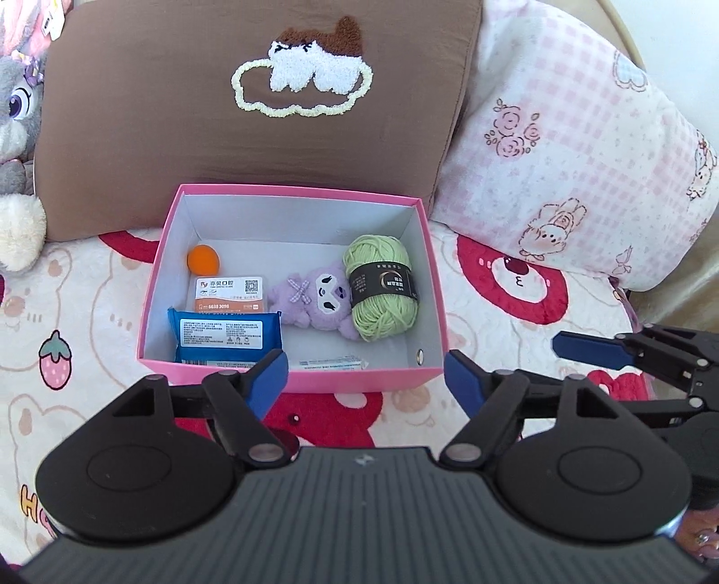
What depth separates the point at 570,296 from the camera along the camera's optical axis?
0.509 m

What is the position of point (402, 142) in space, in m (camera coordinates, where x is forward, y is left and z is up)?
(0.363, -0.046, 0.155)

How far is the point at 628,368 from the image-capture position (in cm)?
44.5

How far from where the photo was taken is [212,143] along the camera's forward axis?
33.7 centimetres

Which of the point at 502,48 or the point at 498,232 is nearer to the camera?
the point at 502,48

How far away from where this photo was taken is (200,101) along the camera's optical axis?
0.310 metres

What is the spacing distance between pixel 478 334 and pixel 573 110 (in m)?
0.330

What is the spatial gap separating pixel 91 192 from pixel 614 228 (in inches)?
32.04

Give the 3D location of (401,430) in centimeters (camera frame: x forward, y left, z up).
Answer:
(35.4, -4.5, -17.5)

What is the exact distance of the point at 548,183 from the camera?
1.359ft

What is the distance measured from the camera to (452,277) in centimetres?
47.7

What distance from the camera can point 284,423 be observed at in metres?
0.329

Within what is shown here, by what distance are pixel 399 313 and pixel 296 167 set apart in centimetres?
20.1

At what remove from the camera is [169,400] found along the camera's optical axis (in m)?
0.076

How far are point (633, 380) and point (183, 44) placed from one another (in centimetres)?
84.3

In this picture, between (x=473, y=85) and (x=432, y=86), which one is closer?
(x=432, y=86)

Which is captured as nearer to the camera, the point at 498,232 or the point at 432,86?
the point at 432,86

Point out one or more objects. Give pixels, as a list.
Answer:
- pink cardboard box [360,383]
